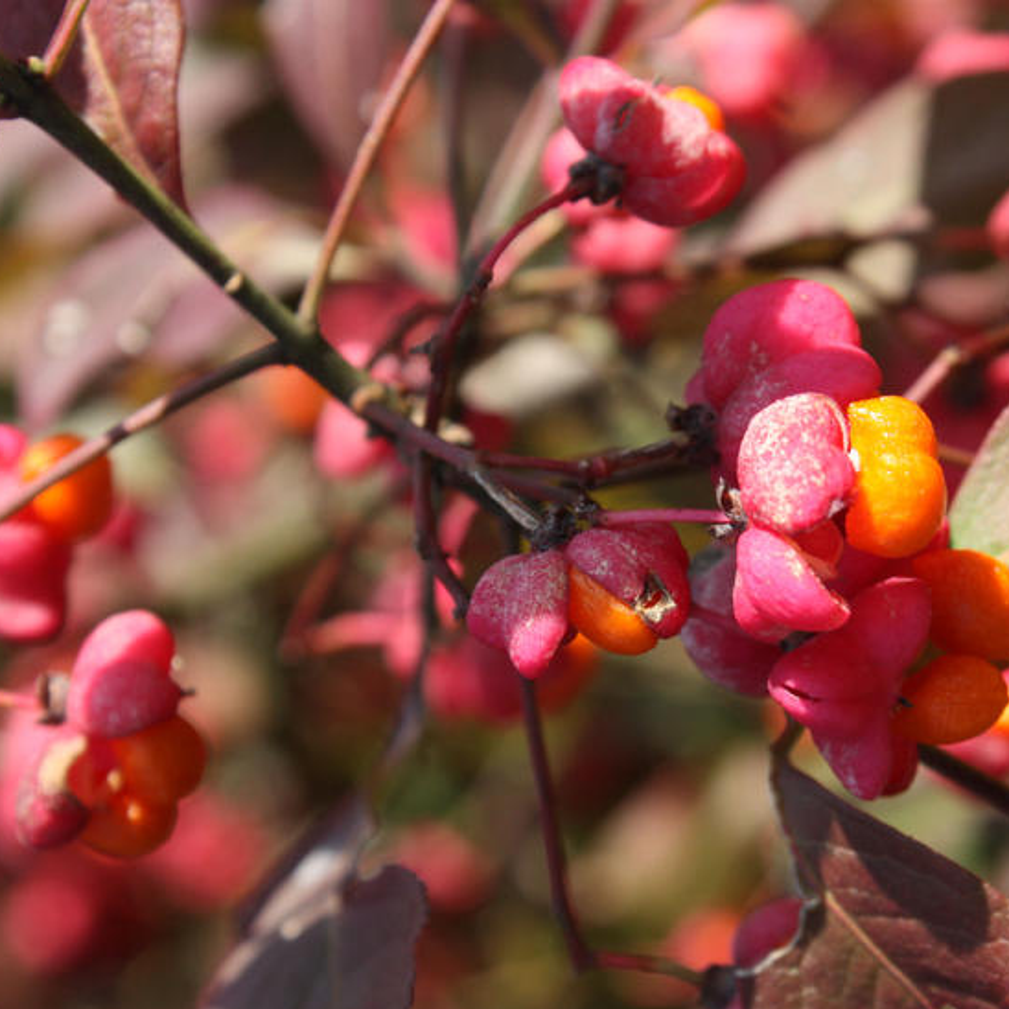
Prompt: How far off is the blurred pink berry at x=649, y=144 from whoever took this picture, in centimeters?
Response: 11 cm, roughly.

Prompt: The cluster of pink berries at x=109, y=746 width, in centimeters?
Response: 1 cm wide.

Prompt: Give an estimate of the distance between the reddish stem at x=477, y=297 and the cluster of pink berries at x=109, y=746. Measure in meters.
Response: Estimated: 0.04 m.

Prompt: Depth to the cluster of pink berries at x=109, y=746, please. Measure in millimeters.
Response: Estimated at 116 mm.

